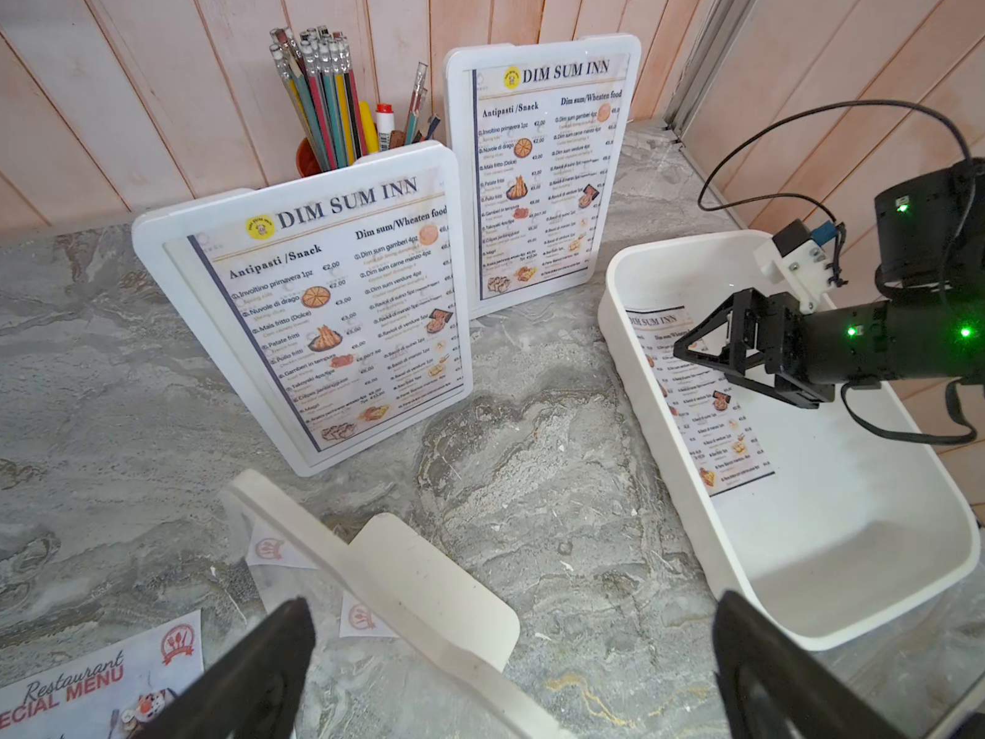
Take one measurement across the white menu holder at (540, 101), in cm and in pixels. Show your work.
Actual size ≈ 21.3 cm
Edge pixels: (540, 44), (561, 289)
Size in pixels = √((561 - 540)² + (289 - 44)²) = 246 px
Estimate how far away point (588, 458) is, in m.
0.397
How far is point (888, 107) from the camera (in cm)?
45.6
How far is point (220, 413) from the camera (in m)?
0.361
